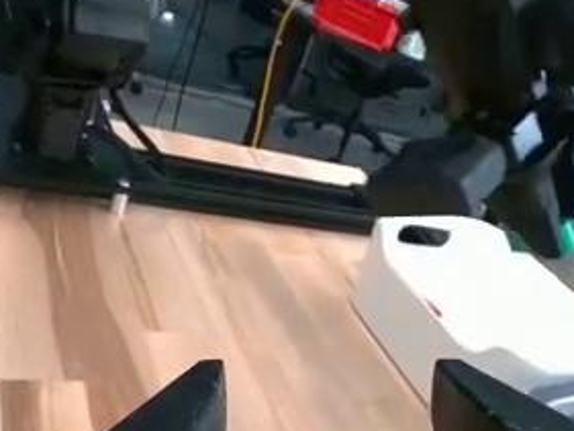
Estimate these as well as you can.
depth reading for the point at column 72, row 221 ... 50.9 cm
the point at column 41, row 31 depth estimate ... 48.2 cm
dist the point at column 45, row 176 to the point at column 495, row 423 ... 48.7 cm
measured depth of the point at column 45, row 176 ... 51.4 cm
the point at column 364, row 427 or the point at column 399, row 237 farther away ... the point at column 399, row 237
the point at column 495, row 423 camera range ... 8.0 cm
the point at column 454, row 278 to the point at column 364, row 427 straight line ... 21.1 cm
